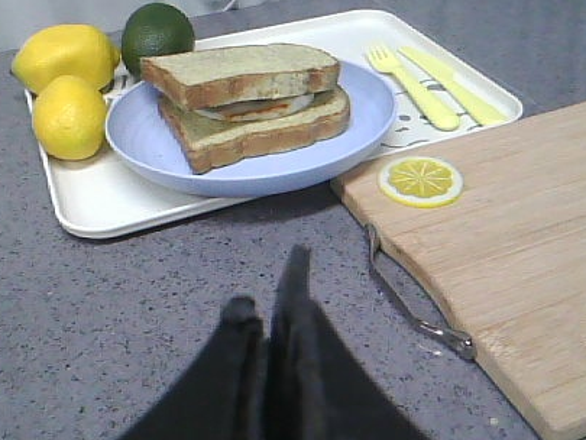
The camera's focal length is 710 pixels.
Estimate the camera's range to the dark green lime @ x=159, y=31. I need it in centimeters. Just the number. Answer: 62.0
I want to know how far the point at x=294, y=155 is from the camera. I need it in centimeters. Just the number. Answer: 53.8
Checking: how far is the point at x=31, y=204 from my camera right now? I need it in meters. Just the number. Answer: 0.515
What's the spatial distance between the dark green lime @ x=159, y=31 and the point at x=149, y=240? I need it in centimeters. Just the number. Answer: 22.9
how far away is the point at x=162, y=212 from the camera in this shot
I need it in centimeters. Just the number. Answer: 48.1
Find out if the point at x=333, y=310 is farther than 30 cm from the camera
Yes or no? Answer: Yes.
